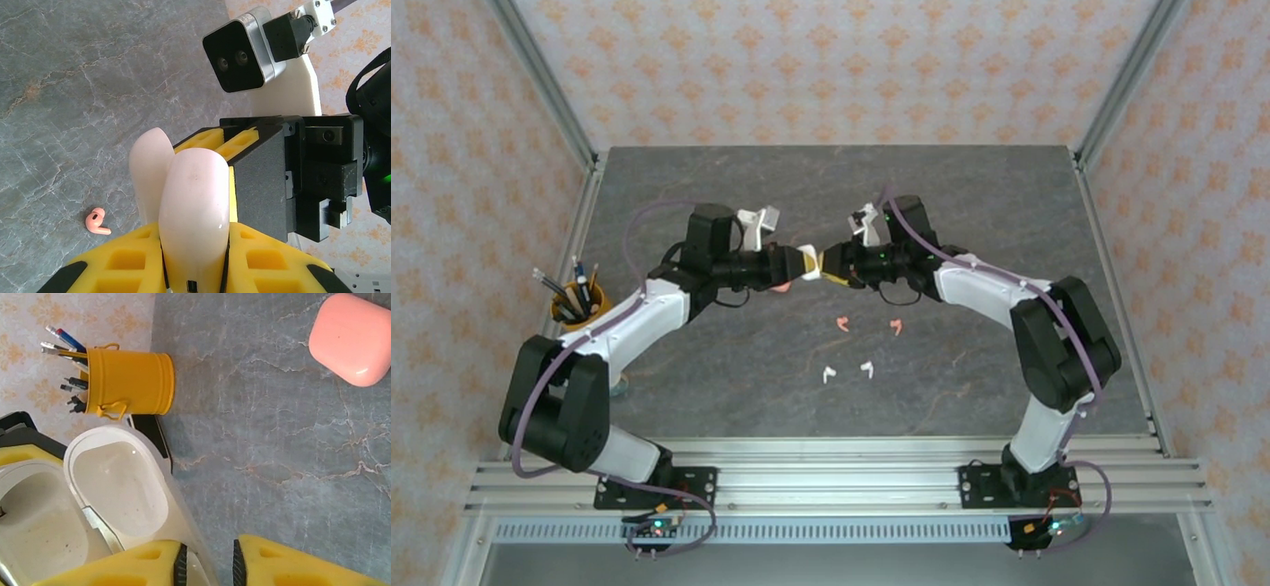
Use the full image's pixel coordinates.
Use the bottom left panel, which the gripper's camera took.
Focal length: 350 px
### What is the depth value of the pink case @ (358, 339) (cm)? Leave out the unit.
18.9

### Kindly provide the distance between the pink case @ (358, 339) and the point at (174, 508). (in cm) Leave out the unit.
15.6

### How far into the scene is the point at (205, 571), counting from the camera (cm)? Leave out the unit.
9.3

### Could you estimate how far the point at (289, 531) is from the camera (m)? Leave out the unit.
0.280

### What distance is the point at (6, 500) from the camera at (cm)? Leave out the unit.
9.6

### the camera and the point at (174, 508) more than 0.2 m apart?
no

